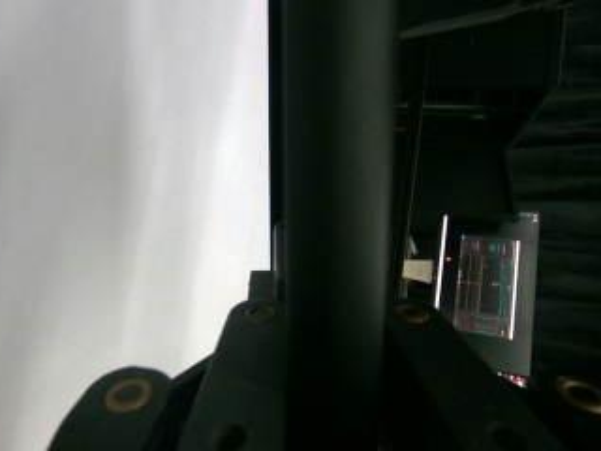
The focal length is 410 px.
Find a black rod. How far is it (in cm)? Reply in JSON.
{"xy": [339, 40], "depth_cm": 4.3}
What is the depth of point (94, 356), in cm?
16.5
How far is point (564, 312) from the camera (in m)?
2.00
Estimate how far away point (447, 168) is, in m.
1.77
